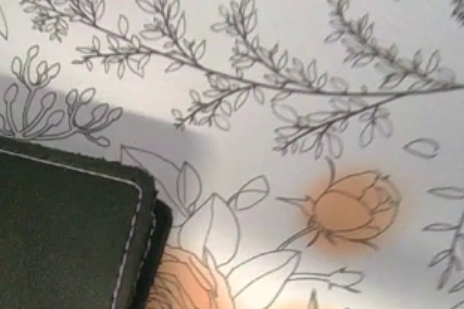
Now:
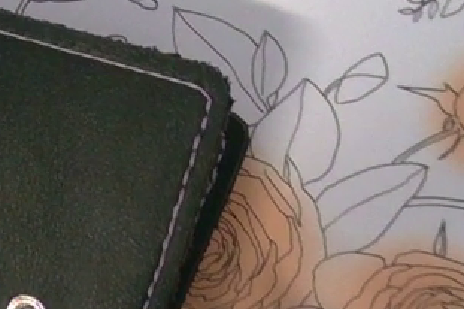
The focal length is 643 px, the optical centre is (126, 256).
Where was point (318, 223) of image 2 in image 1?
[229, 293]
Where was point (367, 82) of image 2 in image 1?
[255, 195]
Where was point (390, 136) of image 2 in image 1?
[273, 232]
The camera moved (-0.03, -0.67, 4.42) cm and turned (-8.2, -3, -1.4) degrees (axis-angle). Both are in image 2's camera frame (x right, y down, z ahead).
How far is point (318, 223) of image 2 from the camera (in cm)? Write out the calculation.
Match in image 1: (229, 293)
Lens distortion: small
Without the rotation = (229, 293) rotated by (8.2, 3, 1.4) degrees = (264, 204)
Disparity in x = 264 − 318 = -54 px
Pixels from centre = 264 − 126 = 138 px
Depth = (focal length × move right − pixels from centre × move ahead) ÷ disparity = (643 × (-0.03) − 138 × 4.42) ÷ (-54) = (-19.29 − 609.96) ÷ (-54) = -629.25 ÷ (-54) = 11.7 cm
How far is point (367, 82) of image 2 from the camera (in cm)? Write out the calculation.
Match in image 1: (255, 195)
Lens distortion: small
Without the rotation = (255, 195) rotated by (8.2, 3, 1.4) degrees = (297, 103)
Disparity in x = 297 − 367 = -70 px
Pixels from centre = 297 − 126 = 171 px
Depth = (focal length × move right − pixels from centre × move ahead) ÷ disparity = (643 × (-0.03) − 171 × 4.42) ÷ (-70) = (-19.29 − 755.82) ÷ (-70) = -775.11 ÷ (-70) = 11.1 cm
